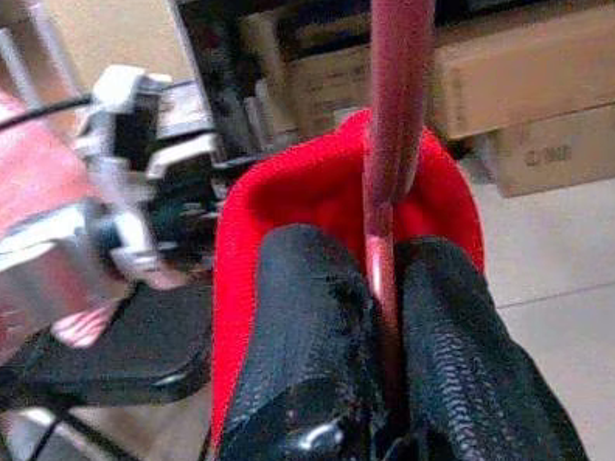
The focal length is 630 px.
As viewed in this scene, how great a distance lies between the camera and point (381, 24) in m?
0.064

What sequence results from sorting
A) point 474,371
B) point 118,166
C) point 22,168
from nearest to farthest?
point 474,371, point 118,166, point 22,168

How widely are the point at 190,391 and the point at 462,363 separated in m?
0.854

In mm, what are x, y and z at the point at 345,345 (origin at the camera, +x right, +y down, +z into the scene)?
(4, 12, 65)

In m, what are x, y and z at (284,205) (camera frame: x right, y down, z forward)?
(-0.004, -0.005, 0.118)

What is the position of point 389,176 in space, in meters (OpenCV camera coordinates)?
(0.010, -0.006, 0.074)

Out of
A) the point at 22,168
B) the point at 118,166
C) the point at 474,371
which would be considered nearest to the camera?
the point at 474,371

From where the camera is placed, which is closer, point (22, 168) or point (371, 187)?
point (371, 187)

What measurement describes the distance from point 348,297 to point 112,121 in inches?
11.77

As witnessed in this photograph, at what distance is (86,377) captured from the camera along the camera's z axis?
0.880m

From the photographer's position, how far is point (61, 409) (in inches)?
35.15

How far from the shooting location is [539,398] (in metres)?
0.063

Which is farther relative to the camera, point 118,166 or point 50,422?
point 50,422

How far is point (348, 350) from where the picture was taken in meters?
0.065

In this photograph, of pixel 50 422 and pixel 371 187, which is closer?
pixel 371 187

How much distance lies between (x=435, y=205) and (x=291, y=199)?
27 mm

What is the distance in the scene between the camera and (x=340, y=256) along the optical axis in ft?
0.265

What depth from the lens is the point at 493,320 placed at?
2.80 inches

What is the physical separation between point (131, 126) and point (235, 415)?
0.309m

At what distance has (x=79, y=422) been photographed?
90.7cm

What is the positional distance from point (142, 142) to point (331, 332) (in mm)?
312

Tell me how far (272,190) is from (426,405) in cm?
6.4

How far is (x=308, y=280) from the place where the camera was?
0.244 ft
